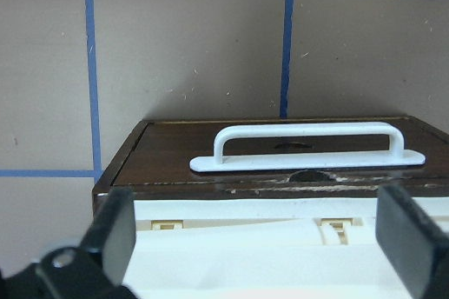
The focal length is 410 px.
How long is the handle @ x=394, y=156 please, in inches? 6.5 inches
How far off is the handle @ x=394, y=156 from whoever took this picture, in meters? 0.355 meters
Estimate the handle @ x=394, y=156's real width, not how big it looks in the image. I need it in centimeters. 3.8 centimeters
